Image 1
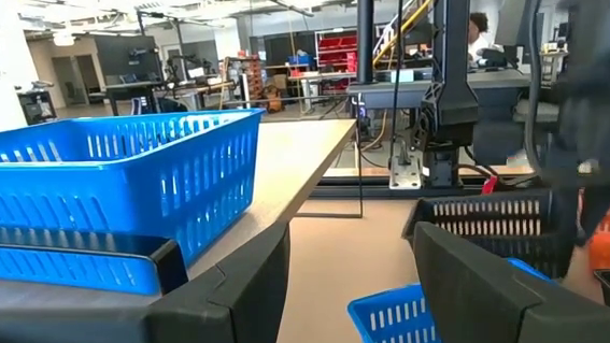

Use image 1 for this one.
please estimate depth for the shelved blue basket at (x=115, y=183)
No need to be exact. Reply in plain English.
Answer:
The depth is 11 cm.
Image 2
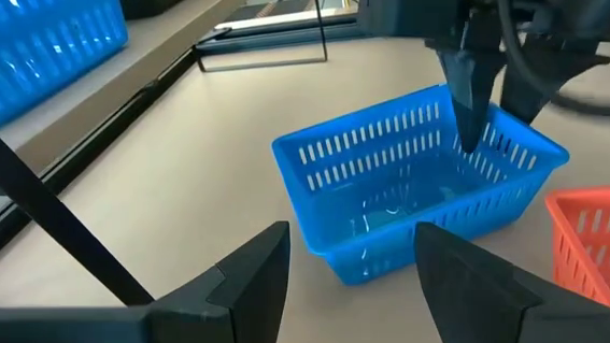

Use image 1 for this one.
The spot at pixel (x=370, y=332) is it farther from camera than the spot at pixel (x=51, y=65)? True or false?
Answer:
False
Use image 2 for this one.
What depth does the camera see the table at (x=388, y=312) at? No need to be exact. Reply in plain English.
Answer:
Maybe 20 cm.
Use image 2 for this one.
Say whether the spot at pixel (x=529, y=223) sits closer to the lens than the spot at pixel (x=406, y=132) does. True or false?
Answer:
True
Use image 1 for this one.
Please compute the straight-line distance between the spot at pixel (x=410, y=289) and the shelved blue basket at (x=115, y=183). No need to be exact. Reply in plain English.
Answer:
Somewhere around 22 cm.
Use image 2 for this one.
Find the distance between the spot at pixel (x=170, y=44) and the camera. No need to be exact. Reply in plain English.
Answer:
I'd estimate 19 cm.
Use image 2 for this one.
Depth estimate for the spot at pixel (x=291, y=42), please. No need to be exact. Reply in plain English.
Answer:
Looks like 55 cm.
